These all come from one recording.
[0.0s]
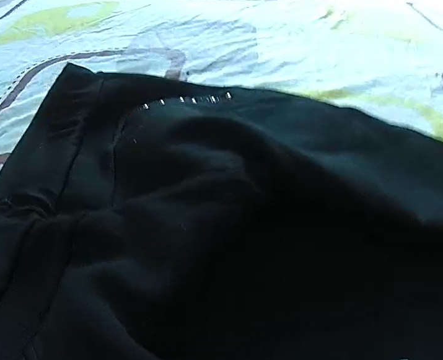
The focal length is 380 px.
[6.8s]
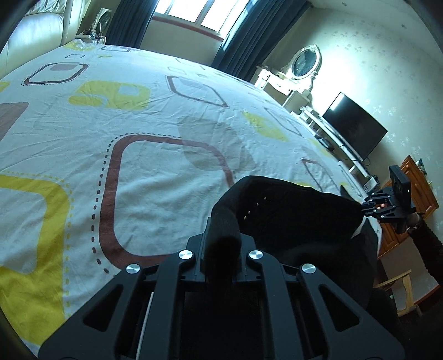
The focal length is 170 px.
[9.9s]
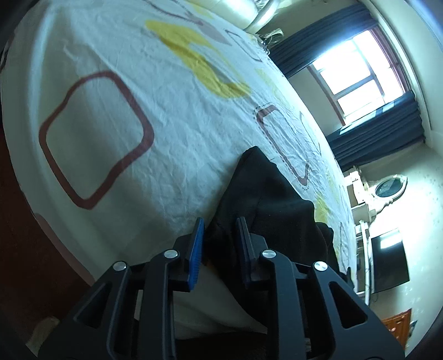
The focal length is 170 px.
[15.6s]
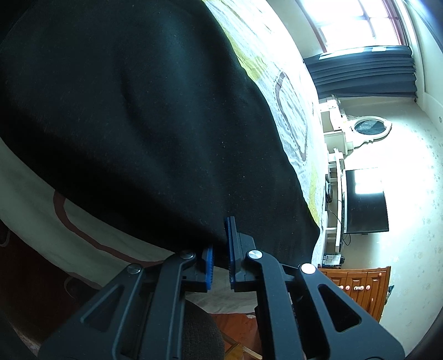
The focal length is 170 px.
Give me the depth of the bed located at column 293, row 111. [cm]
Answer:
39.4 cm.
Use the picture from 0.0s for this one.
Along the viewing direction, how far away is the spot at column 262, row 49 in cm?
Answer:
51.0 cm.
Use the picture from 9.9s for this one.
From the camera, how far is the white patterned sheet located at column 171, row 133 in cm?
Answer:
16.3 cm.
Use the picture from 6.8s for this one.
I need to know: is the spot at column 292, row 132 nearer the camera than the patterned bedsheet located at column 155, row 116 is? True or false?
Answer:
False.
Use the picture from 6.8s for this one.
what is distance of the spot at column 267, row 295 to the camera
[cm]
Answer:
5.3 cm.
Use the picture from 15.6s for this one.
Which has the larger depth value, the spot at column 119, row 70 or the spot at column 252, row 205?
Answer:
The spot at column 252, row 205.
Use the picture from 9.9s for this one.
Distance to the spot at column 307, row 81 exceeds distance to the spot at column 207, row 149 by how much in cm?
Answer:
237.7 cm.
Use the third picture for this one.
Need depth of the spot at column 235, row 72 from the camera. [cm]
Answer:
37.8 cm.
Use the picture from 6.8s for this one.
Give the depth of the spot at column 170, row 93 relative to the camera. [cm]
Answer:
50.3 cm.
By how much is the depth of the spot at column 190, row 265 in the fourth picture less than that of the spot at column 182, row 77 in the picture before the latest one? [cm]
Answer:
13.8 cm.
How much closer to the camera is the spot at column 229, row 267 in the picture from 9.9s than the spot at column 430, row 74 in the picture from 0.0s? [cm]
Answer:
37.8 cm.
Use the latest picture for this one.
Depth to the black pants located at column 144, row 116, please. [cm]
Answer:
8.1 cm.
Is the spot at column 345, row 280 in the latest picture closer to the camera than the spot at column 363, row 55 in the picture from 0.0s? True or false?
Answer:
False.
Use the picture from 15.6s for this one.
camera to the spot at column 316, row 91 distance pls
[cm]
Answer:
135.1 cm.
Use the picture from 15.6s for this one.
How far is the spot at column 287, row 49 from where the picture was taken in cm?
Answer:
59.3 cm.
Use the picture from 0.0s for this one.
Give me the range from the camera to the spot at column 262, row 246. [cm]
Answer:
23.0 cm.
